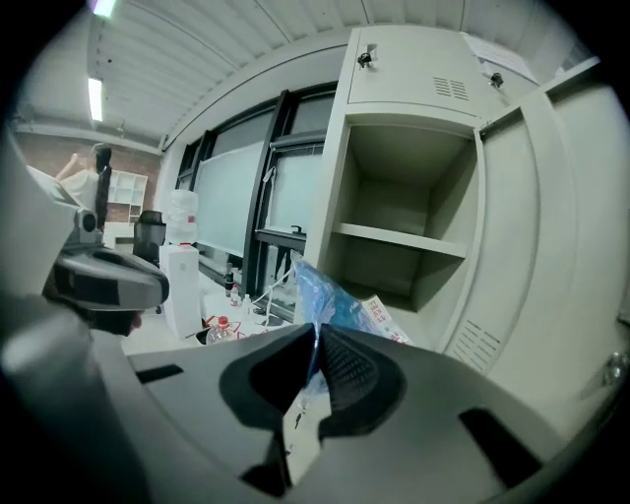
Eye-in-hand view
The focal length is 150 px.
What's the distance between point (433,264) and the blue packet seen at (330,300)?
Answer: Approx. 409mm.
Depth of point (317,356) from the viewer?
Answer: Approx. 101mm.
